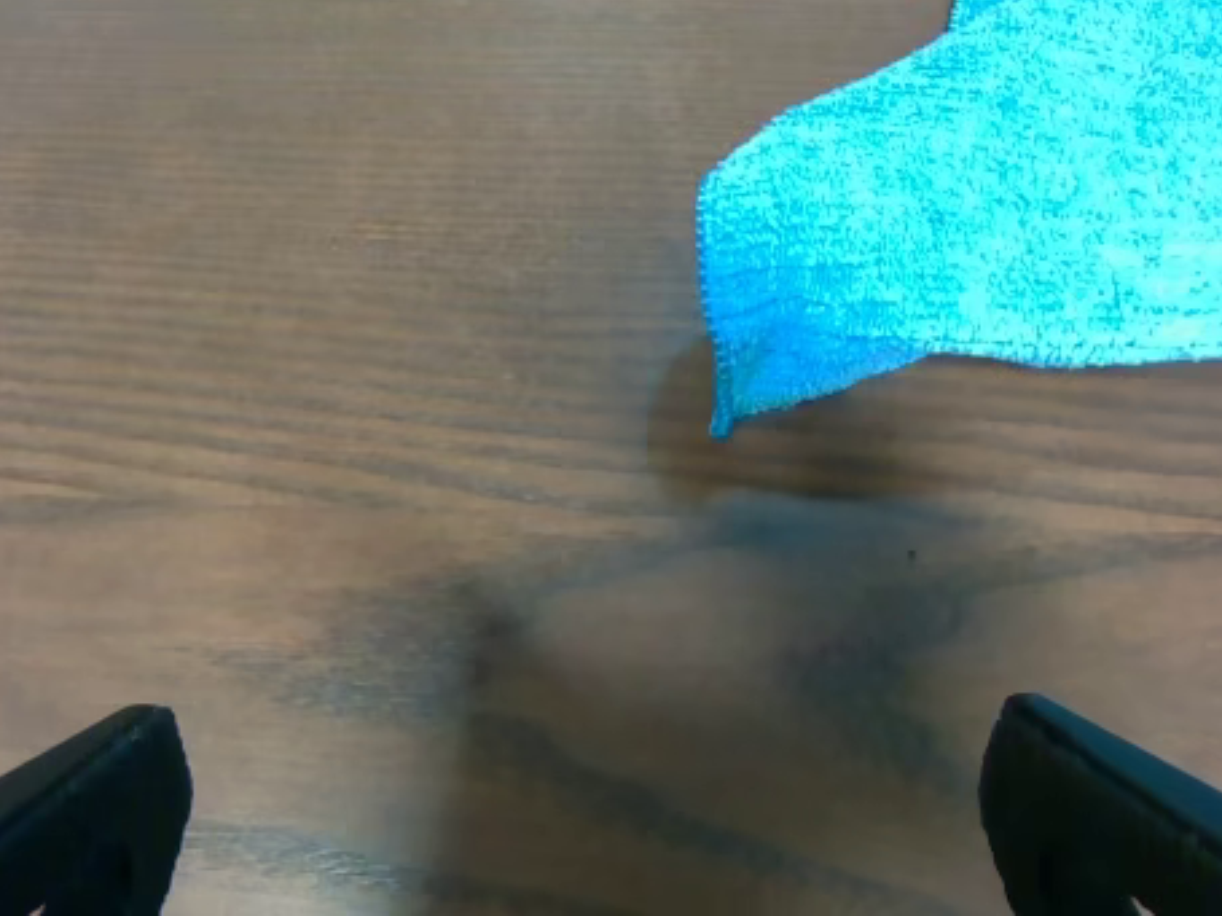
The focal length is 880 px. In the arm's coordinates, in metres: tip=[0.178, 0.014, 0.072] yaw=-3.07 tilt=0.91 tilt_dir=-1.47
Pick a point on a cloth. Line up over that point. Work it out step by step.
Cloth: at (1107, 189)
Going straight down, the gripper lands at: (578, 796)
Gap right in the picture: about 0.136 m
Gap up in the picture: about 0.144 m
Picture right, in the arm's axes = (cos(yaw), sin(yaw)) = (cos(-3.07), sin(-3.07)) = (-0.997, -0.072)
Picture up, in the arm's axes = (-sin(yaw), cos(yaw)) = (0.072, -0.997)
Move = gap right * picture right + gap up * picture up = 0.136 * (-0.997, -0.072) + 0.144 * (0.072, -0.997) = (-0.125, -0.153) m
New position = tip + move = (0.178, 0.014) + (-0.125, -0.153) = (0.053, -0.139) m
Distance to move = sqrt((-0.125)^2 + (-0.153)^2) = 0.198 m
Lined up to begin with (within 0.02 m)? 0.198 >= 0.02, so no
